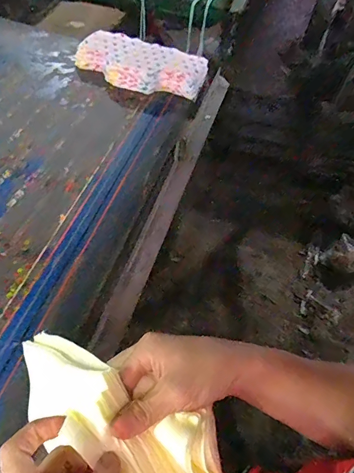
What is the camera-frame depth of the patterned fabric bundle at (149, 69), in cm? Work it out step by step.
Edges: (77, 48), (203, 83)
Actual size across the line of sight ≈ 35.1 cm
Size in the image = √((203 - 77)² + (83 - 48)²) = 131 px
Focal length ≈ 380 px
Distance = focal length · actual size / size in the image = 380 · 35.1 / 131 = 101.8 cm
